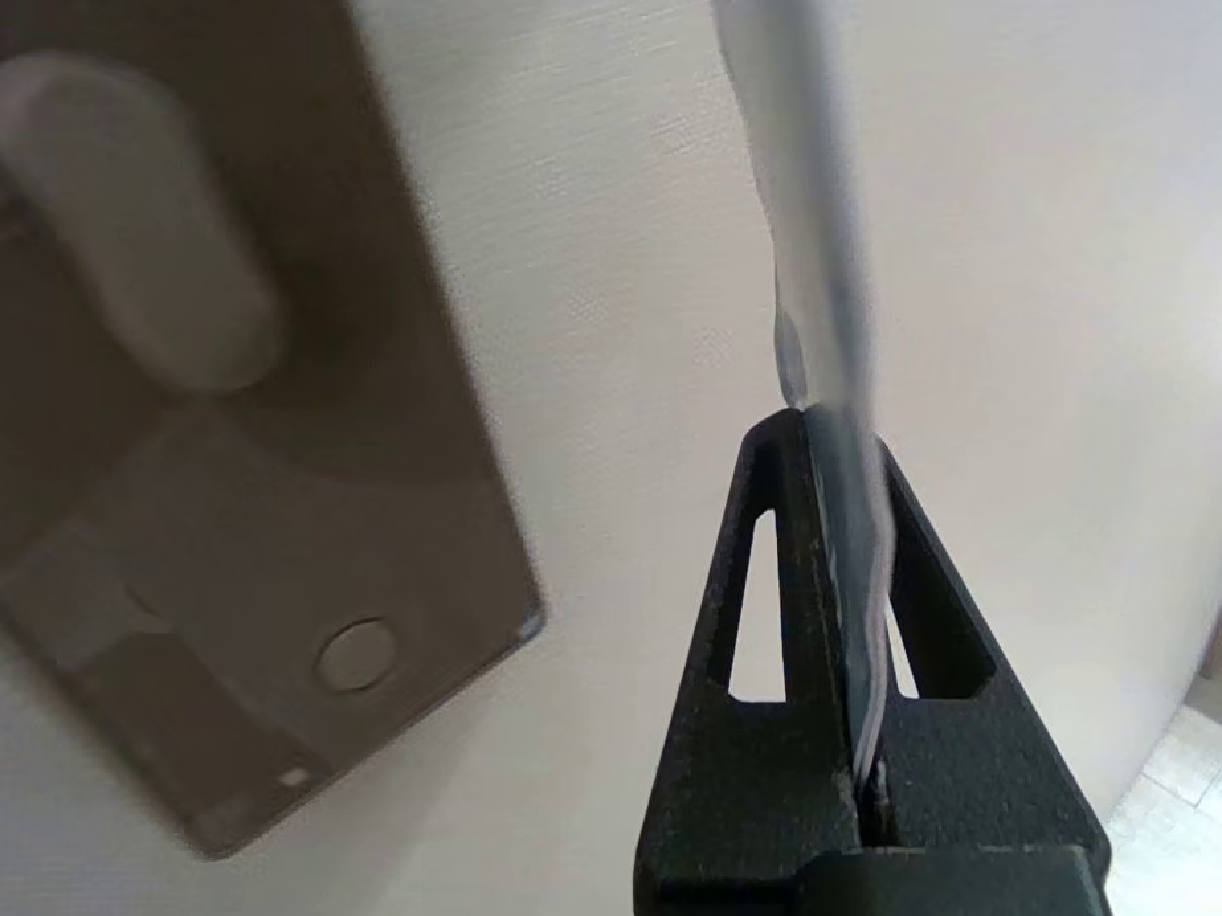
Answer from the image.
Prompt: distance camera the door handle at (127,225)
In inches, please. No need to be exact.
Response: 5 inches.

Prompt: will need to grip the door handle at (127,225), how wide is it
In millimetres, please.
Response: 24 millimetres.

